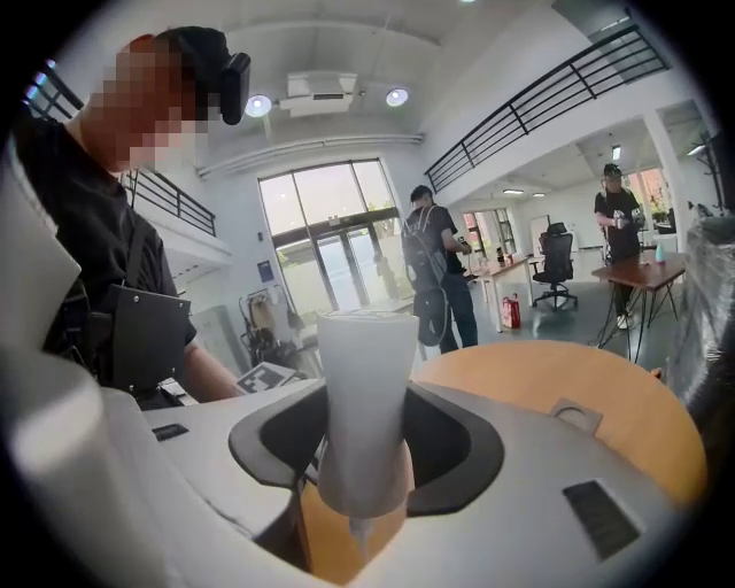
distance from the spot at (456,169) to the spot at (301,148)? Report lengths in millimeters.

5348 millimeters

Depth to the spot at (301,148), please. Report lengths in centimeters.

451.2 centimeters

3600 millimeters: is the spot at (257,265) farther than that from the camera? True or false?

true

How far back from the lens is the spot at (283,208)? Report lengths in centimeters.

523.0 centimeters

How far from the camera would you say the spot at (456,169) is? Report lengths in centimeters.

496.0 centimeters

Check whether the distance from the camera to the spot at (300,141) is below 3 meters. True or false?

false

